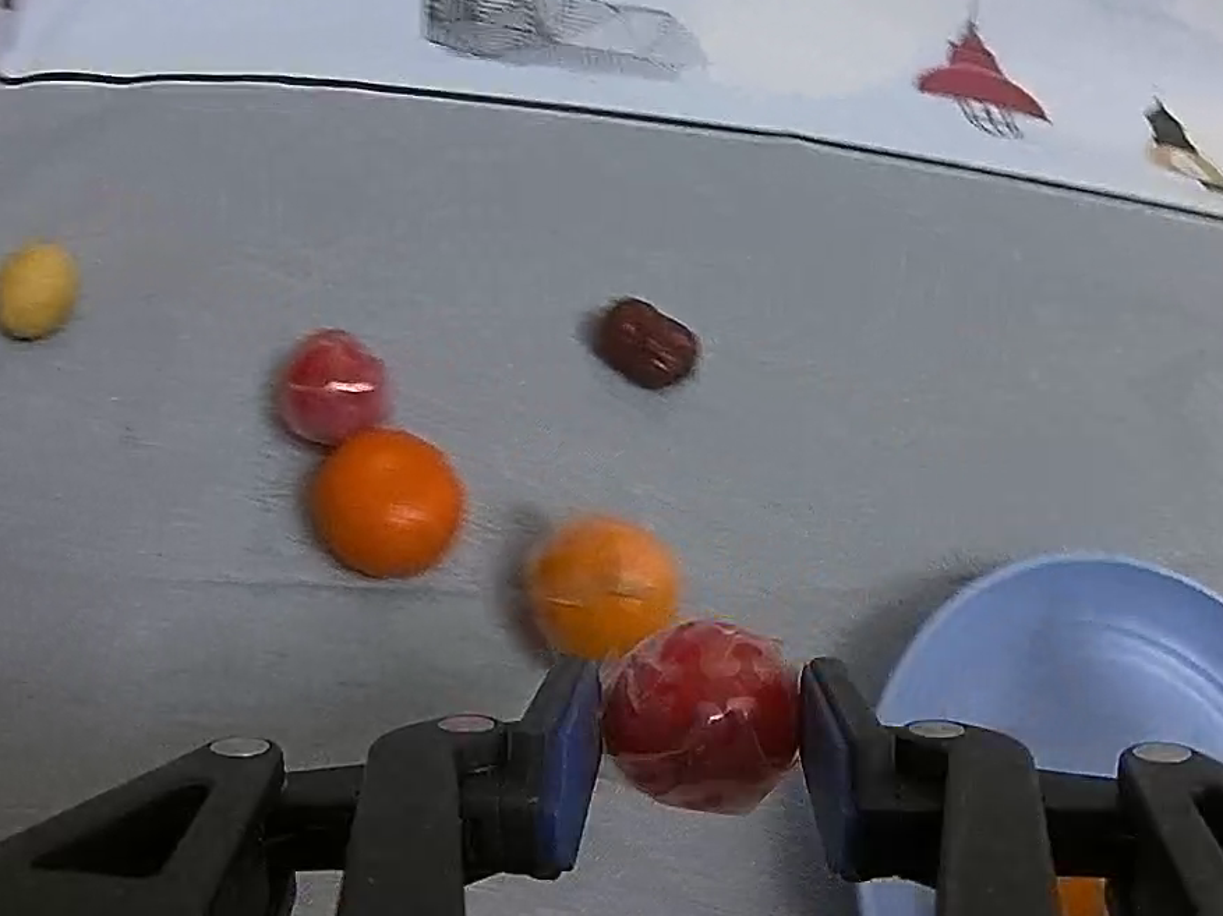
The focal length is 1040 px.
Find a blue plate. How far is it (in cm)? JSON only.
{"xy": [1088, 660], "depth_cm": 30.4}
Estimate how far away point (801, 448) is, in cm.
32.8
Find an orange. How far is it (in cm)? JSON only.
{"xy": [384, 497], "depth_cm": 24.4}
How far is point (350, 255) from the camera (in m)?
0.314
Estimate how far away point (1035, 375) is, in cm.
38.3
